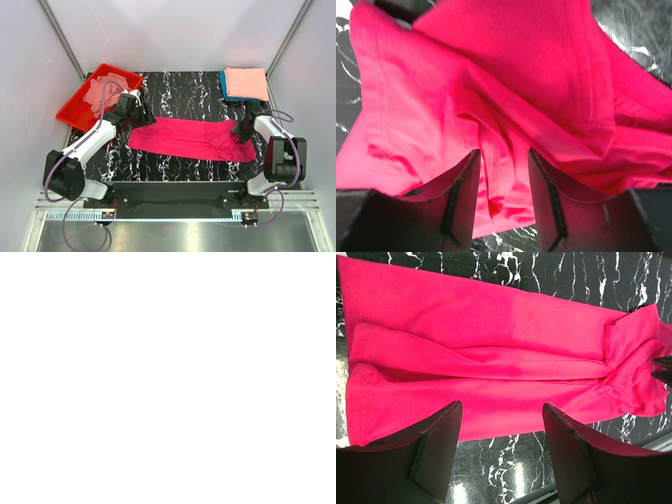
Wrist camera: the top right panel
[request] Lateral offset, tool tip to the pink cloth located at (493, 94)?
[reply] Left by 0.6 cm.
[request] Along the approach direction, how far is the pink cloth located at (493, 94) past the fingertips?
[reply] Approximately 2.1 cm.
